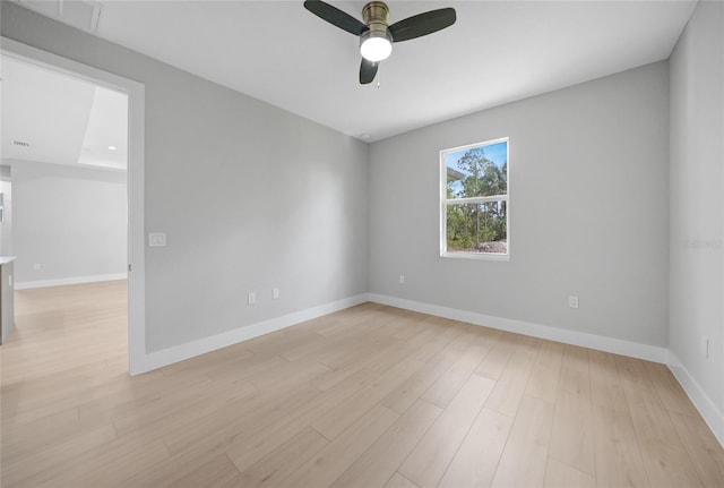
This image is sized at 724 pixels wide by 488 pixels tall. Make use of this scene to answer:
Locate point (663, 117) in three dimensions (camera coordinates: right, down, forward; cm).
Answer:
(254, -107, 225)

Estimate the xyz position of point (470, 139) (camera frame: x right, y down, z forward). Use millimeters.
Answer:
(1339, -1290, 3311)

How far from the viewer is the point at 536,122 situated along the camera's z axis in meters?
2.84

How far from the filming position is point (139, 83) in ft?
7.08

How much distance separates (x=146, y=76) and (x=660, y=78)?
4.30 meters

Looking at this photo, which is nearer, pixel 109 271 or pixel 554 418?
pixel 554 418

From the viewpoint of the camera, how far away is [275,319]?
3.14 meters

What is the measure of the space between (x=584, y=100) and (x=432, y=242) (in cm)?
212

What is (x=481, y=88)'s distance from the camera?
2.69 meters

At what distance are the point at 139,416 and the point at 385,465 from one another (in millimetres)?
1534

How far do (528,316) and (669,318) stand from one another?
1.03 meters

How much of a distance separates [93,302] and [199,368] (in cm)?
363

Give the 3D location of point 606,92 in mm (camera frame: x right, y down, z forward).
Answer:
(2262, -1400, 2467)

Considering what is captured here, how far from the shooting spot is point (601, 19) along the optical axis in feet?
5.93

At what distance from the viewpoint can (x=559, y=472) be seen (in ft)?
4.09

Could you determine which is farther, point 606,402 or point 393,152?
point 393,152

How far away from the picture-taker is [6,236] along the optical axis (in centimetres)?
530

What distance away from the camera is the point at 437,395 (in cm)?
186

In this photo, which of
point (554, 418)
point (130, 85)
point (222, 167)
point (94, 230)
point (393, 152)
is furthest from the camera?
point (94, 230)

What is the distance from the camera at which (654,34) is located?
196 centimetres

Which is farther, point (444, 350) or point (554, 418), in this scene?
point (444, 350)

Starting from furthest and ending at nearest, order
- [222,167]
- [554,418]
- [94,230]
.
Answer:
[94,230], [222,167], [554,418]

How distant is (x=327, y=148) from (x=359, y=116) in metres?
0.65
